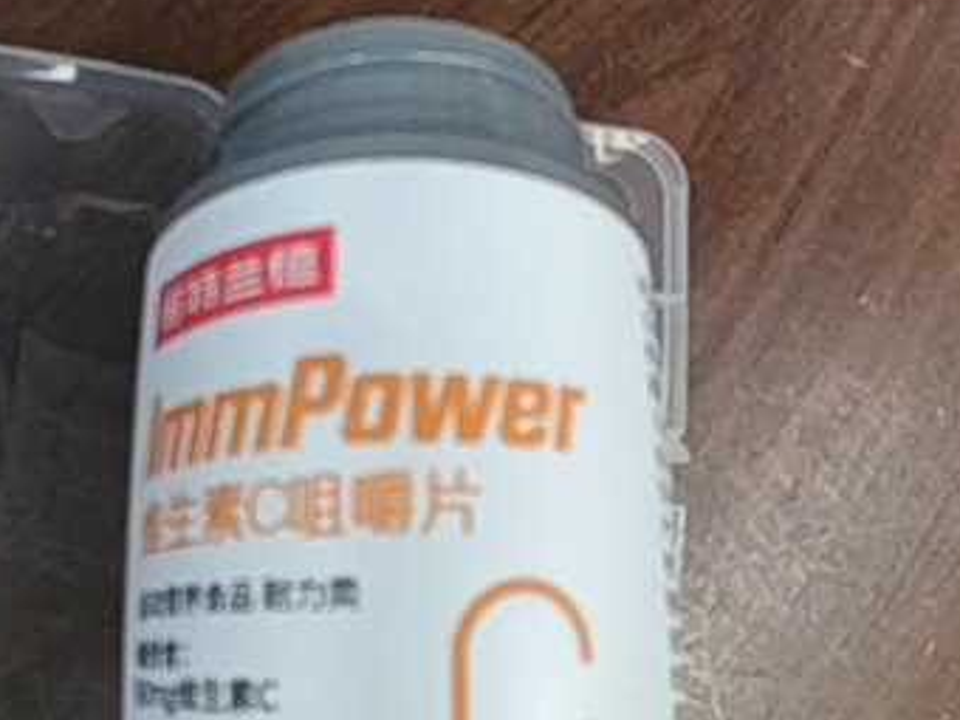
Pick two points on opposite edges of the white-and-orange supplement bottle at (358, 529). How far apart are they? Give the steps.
Real size ~ 4.5 cm
Opposite edges: (131, 529), (673, 529)
Apparent size = 673 - 131 = 542 px
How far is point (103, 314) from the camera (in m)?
0.145
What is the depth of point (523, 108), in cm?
8.7
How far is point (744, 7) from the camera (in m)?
0.165
